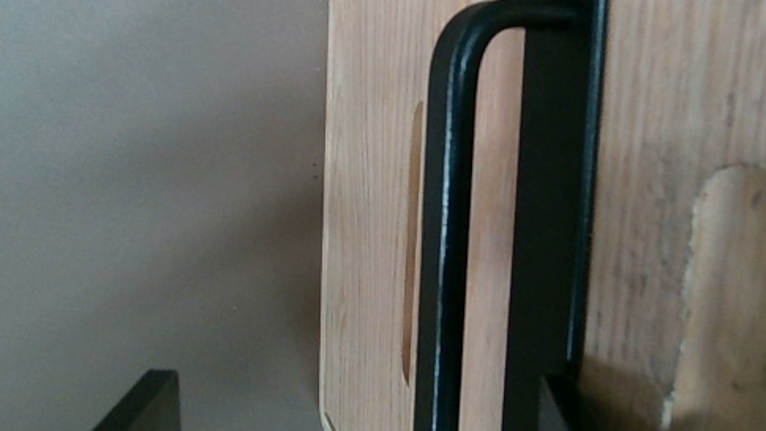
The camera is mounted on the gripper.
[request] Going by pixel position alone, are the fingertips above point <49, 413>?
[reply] Yes
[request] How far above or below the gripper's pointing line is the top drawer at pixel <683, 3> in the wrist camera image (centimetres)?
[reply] 8.8 centimetres up
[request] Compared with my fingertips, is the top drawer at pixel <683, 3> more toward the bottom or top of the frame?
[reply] Top
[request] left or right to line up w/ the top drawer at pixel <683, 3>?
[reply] Right
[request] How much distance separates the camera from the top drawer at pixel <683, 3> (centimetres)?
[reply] 11.4 centimetres
